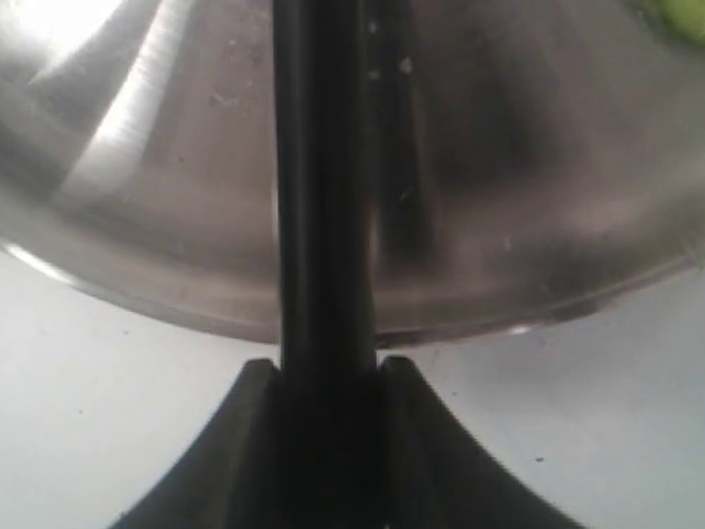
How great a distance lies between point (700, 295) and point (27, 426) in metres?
0.167

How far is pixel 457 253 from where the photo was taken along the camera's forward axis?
146 millimetres

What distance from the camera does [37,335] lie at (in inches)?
7.03

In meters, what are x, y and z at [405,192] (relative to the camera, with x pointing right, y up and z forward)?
(0.011, 0.015, 0.146)

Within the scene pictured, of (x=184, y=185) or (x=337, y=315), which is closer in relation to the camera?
(x=337, y=315)

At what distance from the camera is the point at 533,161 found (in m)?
0.144

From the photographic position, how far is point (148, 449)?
0.181 metres

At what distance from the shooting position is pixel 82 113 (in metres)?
0.154

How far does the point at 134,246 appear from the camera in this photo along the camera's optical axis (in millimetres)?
160

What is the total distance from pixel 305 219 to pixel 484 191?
2.13 inches

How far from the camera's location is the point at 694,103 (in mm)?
136

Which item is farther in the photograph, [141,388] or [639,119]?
[141,388]

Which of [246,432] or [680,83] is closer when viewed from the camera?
[246,432]

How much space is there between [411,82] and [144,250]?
7.1 cm

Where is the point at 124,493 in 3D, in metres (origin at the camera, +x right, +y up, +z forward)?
(-0.061, -0.061, 0.185)

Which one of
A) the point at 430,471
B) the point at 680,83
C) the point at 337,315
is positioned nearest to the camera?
the point at 430,471

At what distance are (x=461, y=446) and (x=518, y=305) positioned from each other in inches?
2.44

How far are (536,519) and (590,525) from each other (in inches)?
4.18

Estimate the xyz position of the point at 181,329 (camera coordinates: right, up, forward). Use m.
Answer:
(-0.043, -0.016, 0.171)

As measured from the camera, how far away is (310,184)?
4.13 inches

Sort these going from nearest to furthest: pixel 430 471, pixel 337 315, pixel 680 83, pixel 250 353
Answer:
pixel 430 471 < pixel 337 315 < pixel 680 83 < pixel 250 353

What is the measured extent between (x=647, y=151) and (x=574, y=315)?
1.39 inches

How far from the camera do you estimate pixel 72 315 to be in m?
0.175
